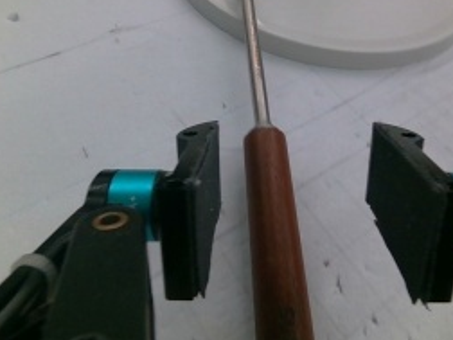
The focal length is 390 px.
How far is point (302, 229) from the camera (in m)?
0.157
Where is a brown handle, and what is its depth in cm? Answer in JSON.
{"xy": [279, 286], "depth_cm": 12.7}
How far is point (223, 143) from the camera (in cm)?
17.8
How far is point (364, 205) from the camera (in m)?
0.166
